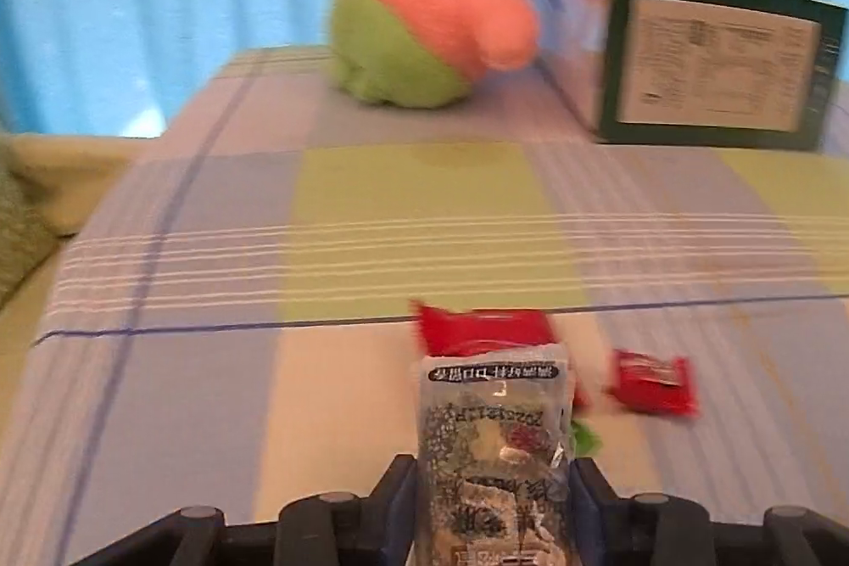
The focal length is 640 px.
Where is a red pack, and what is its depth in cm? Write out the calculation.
Position in the image: (483, 328)
Edge pixels: (419, 328), (556, 337)
Apparent size = sqrt((556 - 419)^2 + (337 - 328)^2) = 137 px
Real size: about 5.6 cm
Depth = focal length * real size / apparent size = 640 * 5.6 / 137 = 26.2 cm
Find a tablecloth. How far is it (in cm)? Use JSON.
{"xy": [811, 373], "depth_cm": 27.6}
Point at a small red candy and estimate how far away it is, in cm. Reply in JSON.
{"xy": [651, 381], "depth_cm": 24.6}
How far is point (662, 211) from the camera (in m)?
0.37
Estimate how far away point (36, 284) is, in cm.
78.0
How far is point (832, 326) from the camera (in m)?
0.30
